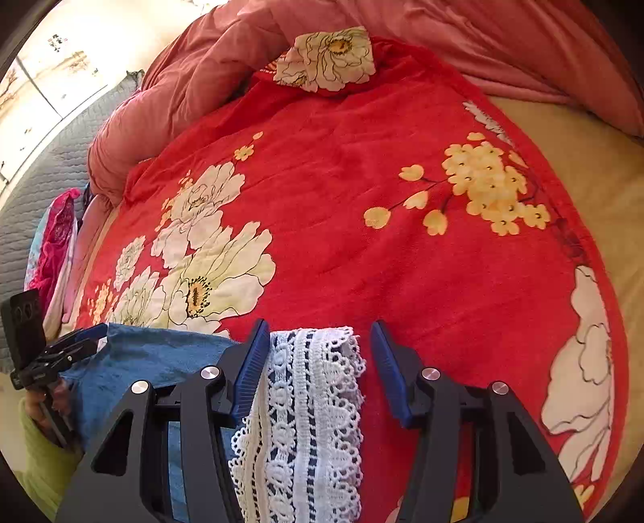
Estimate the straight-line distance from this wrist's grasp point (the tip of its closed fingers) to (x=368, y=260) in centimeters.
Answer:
5.0

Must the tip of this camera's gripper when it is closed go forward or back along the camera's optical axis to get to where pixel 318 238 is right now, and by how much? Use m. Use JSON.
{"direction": "forward", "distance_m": 0.042}

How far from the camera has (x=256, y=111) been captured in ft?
1.131

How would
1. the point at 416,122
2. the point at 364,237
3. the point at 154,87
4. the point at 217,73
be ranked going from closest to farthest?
the point at 364,237, the point at 416,122, the point at 217,73, the point at 154,87

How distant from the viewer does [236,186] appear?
10.41 inches

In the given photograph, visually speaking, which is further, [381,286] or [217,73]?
[217,73]

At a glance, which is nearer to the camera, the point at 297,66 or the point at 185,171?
the point at 297,66

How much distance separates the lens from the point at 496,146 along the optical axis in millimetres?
138

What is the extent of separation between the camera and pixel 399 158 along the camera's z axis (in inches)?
6.66

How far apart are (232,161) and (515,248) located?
329 mm

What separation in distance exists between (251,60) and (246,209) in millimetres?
312

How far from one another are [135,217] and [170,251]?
0.298m

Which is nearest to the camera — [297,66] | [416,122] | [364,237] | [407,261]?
[407,261]

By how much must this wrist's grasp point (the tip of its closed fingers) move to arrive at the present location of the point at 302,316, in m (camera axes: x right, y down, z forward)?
(-0.012, -0.005, 0.017)

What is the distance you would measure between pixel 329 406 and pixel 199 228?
0.789 feet

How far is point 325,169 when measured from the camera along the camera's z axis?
206 mm

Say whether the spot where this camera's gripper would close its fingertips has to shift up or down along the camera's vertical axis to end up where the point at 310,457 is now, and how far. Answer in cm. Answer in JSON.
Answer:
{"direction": "down", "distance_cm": 4.6}

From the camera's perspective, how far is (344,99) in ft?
0.830

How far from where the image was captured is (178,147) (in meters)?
0.413

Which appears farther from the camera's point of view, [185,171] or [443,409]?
[185,171]

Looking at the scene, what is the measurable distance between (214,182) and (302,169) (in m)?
0.145

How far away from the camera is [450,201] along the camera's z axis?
135 mm

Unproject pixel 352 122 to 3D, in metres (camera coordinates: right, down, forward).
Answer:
(0.032, -0.139, 0.213)

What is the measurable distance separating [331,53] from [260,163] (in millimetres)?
167

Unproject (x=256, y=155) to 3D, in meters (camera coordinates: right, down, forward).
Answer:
(-0.079, -0.136, 0.282)

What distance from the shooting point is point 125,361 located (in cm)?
18.4

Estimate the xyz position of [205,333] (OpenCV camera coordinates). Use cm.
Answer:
(-8.9, 5.4, 17.3)
